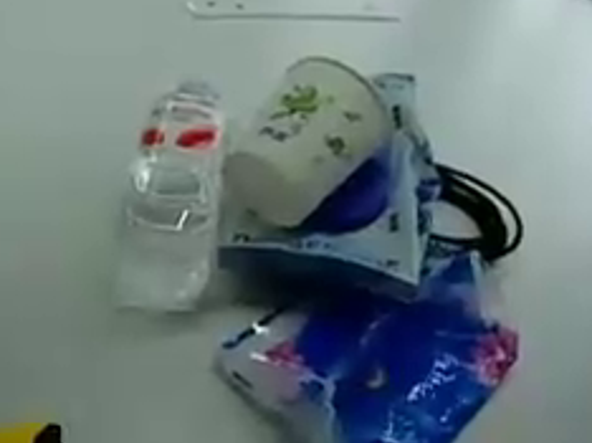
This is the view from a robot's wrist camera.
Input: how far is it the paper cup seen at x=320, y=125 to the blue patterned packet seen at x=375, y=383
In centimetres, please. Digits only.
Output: 13.4
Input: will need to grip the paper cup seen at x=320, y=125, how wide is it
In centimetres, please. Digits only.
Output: 5.9
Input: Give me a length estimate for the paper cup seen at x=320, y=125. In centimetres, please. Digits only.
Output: 9.7
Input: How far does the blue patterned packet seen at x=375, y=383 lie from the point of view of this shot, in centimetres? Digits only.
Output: 24.0
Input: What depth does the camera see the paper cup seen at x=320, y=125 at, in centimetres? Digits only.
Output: 27.8
